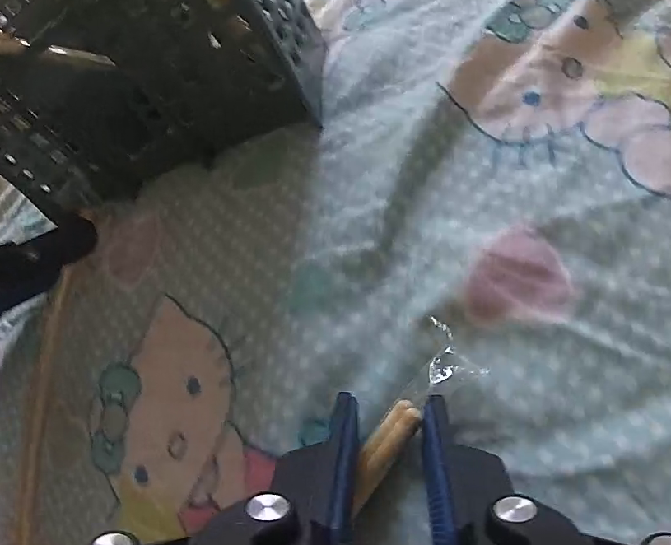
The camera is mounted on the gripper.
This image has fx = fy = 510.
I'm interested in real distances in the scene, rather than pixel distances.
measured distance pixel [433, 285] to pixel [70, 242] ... 0.158 m.
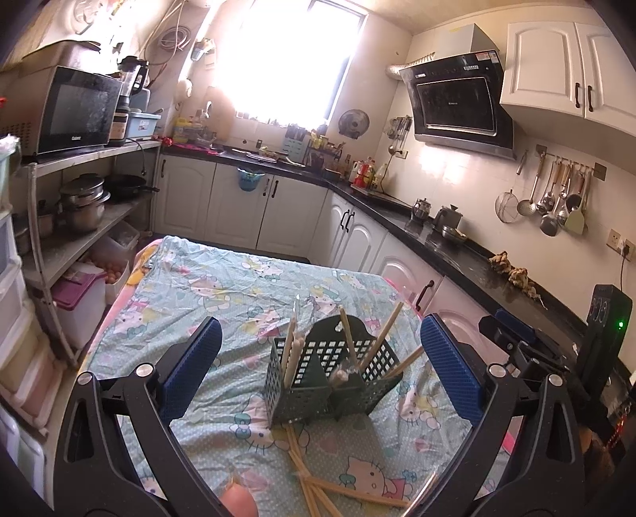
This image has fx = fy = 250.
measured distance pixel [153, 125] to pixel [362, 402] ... 1.716 m.
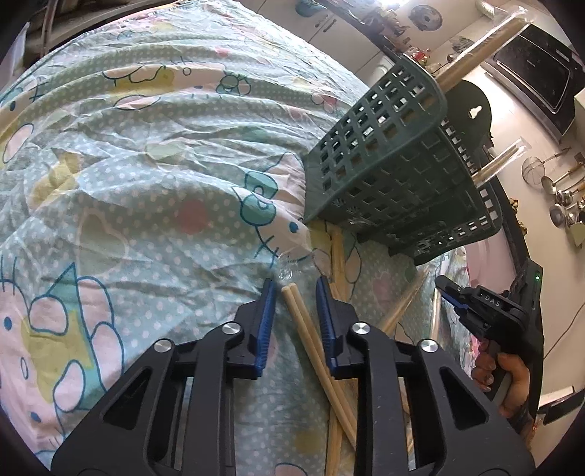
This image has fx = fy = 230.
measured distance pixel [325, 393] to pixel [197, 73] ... 0.255 m.
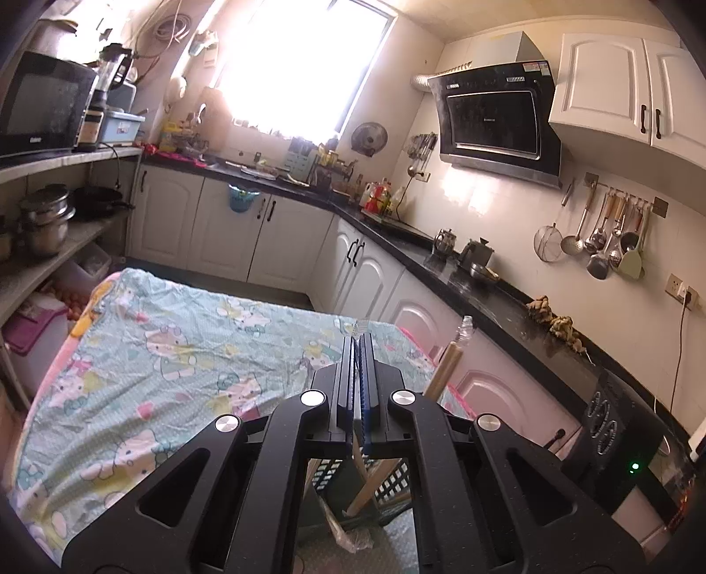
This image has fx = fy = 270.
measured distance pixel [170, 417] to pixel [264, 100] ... 2.171 m.
